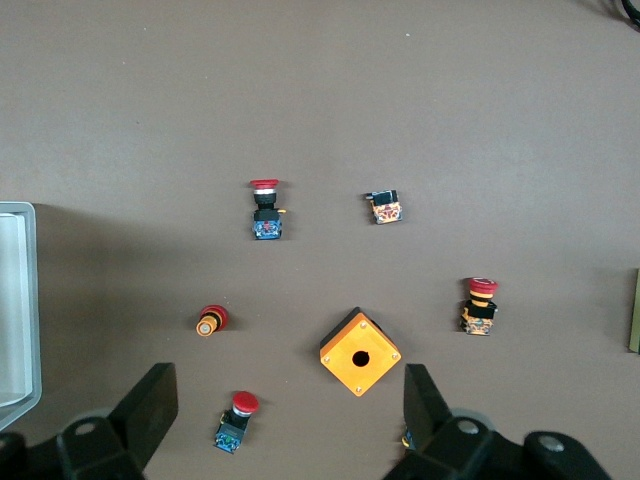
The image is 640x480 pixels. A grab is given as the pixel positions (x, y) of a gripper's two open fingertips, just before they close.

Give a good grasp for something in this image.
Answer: [[454, 303], [499, 305]]

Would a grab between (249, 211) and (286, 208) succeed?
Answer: Yes

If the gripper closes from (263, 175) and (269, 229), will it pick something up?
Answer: No

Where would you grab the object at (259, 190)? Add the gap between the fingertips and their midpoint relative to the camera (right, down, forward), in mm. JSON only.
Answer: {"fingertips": [[248, 210], [288, 208]], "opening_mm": 52, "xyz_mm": [-72, -46, 515]}

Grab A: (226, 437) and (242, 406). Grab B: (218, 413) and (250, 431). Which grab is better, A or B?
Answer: B

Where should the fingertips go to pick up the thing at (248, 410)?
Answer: [[218, 409], [254, 426]]

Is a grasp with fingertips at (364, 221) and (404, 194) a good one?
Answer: Yes

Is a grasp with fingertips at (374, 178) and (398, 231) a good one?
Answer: Yes

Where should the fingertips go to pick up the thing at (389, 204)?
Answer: [[363, 210], [403, 202]]

